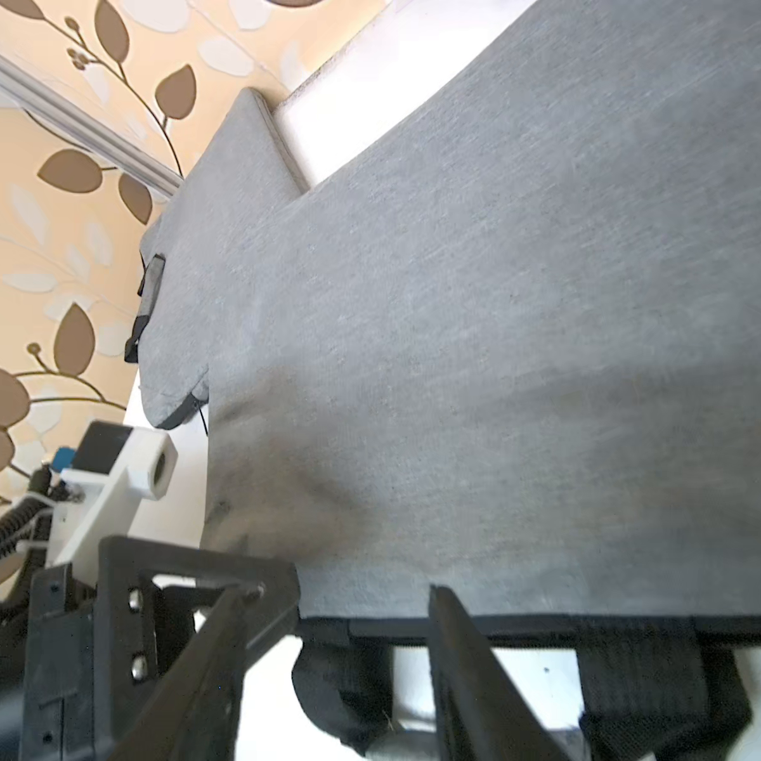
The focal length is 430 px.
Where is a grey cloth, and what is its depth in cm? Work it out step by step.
Location: (243, 181)
Endpoints: (141, 389), (269, 115)
Apparent size = sqrt((269 - 141)^2 + (389 - 115)^2) = 302 px
True size: about 36.2 cm
Distance = focal length * true size / apparent size = 430 * 36.2 / 302 = 51.5 cm
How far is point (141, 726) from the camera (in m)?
0.06
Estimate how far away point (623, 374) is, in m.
0.17
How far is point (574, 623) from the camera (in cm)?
16.5
